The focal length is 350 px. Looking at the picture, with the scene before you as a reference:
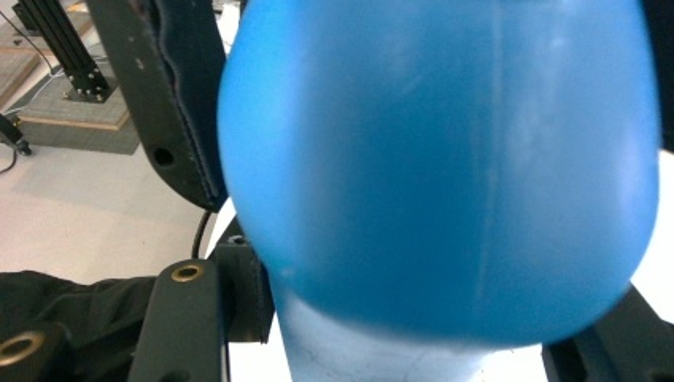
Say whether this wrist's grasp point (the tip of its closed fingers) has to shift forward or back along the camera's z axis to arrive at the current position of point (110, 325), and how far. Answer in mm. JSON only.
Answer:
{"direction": "forward", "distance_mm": 251}

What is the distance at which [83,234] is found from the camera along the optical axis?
1.060 m

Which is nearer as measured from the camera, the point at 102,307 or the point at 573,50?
the point at 573,50

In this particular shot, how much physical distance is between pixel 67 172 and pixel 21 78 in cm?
60.9

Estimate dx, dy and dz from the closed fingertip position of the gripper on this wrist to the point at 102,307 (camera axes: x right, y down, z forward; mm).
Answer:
(-264, 122, 262)

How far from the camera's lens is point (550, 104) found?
0.047 m

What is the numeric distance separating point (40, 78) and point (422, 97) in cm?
195.6

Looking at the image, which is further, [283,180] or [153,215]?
[153,215]

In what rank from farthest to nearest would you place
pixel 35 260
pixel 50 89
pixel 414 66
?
pixel 50 89, pixel 35 260, pixel 414 66

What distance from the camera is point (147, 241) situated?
105.8cm

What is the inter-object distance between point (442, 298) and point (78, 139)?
1.589m

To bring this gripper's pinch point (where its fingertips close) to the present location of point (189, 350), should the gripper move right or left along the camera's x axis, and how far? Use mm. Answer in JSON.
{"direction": "left", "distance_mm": 34}

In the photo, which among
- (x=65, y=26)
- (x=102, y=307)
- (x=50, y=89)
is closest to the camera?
(x=102, y=307)

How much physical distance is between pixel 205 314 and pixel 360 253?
0.114 feet

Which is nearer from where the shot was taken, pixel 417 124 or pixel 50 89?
pixel 417 124

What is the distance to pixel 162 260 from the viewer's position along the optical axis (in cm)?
102.4

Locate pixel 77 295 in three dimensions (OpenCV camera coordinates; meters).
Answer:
(-0.291, 0.117, 0.385)

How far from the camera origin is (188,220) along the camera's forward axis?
3.624 feet

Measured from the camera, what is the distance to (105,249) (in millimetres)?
1036

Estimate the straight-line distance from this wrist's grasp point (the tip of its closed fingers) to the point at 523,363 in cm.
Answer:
24.6

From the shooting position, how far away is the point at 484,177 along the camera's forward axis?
0.158 feet

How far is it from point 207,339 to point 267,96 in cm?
4.4

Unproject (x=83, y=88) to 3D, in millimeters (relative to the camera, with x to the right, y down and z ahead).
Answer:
(-1006, -406, 1363)

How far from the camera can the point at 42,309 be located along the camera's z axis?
1.165 ft

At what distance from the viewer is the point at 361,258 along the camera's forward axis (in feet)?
0.171

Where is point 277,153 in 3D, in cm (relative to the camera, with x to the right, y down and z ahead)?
(-0.9, -0.6, 5.2)

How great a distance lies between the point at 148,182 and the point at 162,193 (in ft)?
0.253
